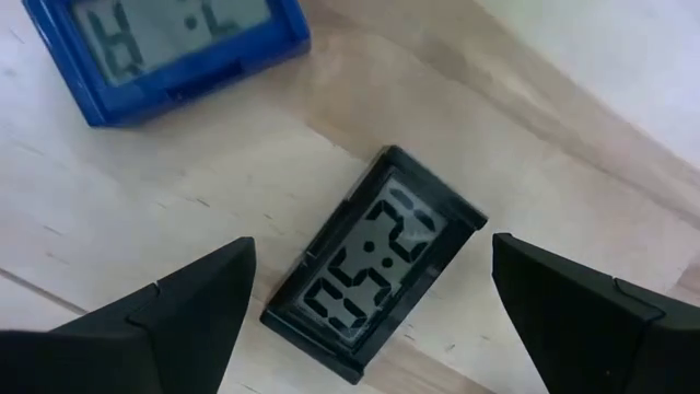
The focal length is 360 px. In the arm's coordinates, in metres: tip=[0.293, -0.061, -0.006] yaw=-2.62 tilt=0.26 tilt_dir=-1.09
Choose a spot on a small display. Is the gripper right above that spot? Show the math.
Small display: pixel (351, 289)
Where the gripper would land: (382, 254)
Gap right in the picture ≈ -0.009 m
Gap up in the picture ≈ -0.009 m
Picture right, in the arm's axes = (cos(yaw), sin(yaw)) = (cos(-2.62), sin(-2.62)) = (-0.867, -0.498)
Picture up, in the arm's axes = (-sin(yaw), cos(yaw)) = (0.498, -0.867)
Move = gap right × picture right + gap up × picture up = -0.009 × (-0.867, -0.498) + (-0.009) × (0.498, -0.867) = (0.003, 0.012) m
New position = tip + move = (0.293, -0.061) + (0.003, 0.012) = (0.296, -0.049) m
Distance to move = √(0.003² + 0.012²) = 0.012 m
Lined up (within 0.02 m)? 0.012 < 0.02, so yes
